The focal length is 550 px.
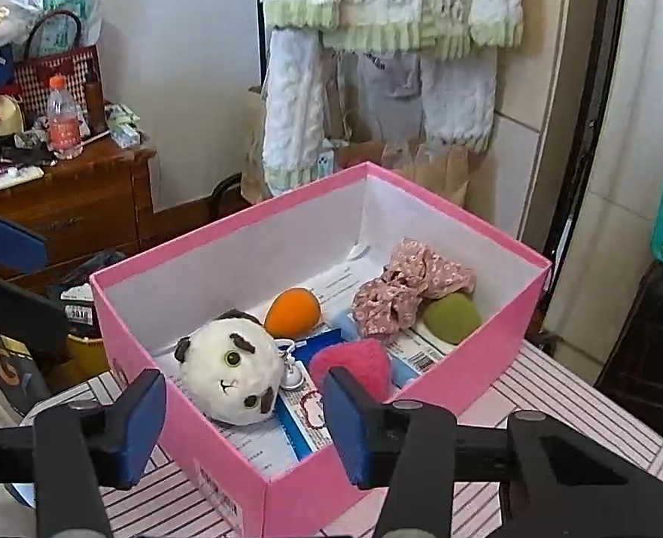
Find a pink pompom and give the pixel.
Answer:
(351, 360)

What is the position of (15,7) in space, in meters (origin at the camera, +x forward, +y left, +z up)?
(0.980, 0.667, 0.576)

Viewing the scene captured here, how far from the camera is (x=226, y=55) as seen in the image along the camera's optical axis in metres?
1.51

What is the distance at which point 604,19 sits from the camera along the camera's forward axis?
28.63 inches

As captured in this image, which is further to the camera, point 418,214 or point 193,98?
point 193,98

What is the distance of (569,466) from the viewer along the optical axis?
8.3cm

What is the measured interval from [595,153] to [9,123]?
4.031 feet

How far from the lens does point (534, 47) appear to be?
1151 mm

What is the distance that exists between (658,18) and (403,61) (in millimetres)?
702

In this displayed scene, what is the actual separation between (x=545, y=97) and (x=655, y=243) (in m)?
0.49

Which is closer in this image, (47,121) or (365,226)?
(365,226)

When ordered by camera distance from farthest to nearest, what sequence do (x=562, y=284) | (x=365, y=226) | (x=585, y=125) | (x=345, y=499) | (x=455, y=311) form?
(x=562, y=284)
(x=585, y=125)
(x=365, y=226)
(x=455, y=311)
(x=345, y=499)

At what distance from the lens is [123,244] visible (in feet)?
3.93

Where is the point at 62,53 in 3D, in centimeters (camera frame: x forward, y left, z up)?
(112.0, 60.8, 50.3)

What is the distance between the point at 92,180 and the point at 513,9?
0.94 m

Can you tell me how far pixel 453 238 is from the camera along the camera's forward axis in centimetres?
48.3

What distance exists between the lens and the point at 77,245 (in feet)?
3.67

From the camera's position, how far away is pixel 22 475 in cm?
8.4

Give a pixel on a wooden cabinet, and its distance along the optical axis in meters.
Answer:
[76, 194], 1.058 meters

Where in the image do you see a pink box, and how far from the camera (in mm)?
(302, 495), 285 mm
